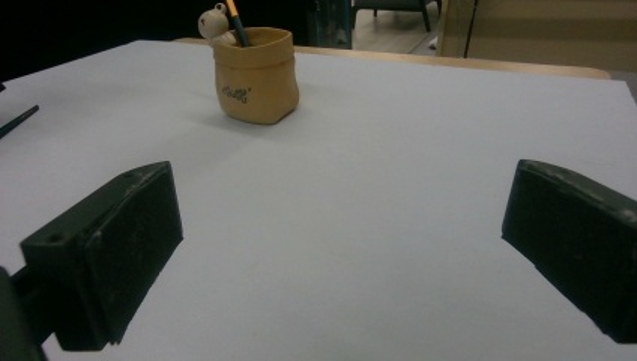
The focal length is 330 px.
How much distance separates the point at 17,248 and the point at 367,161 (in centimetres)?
25.4

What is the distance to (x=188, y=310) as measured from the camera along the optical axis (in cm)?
17.1

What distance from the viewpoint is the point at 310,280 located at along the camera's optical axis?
179mm

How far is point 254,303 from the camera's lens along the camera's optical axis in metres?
0.171

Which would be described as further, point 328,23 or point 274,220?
point 328,23

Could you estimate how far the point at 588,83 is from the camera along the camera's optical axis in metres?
0.346

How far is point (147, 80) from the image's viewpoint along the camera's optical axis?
0.471m

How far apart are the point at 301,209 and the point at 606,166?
22.0 centimetres

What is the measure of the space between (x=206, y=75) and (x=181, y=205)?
0.944 ft

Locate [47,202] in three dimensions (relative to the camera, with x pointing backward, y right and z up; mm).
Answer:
(-256, -214, -17)

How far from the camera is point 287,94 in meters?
0.325

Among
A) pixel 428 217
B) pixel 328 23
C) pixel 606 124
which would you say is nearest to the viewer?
pixel 428 217

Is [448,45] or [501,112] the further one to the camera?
[448,45]

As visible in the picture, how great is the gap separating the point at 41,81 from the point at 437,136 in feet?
1.926

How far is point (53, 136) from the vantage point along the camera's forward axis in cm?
34.9

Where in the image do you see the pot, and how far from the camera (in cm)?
[256,74], 29.8 cm

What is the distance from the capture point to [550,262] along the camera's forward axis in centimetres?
7.7

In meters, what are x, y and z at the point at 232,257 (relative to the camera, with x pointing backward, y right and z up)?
(-0.197, -0.052, -0.047)
